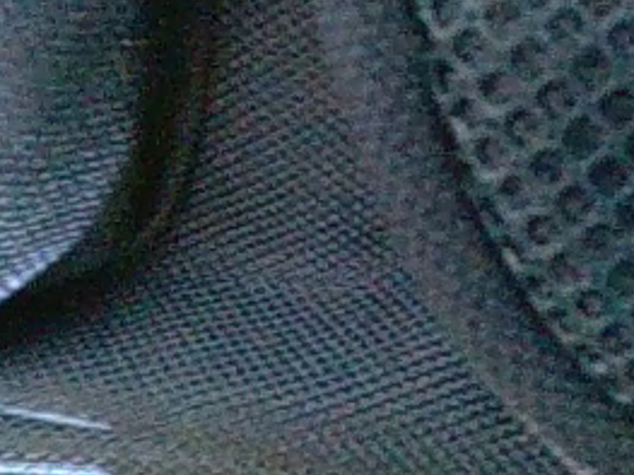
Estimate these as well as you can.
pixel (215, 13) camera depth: 68 mm
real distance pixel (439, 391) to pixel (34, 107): 34 mm
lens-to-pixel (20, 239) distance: 70 mm
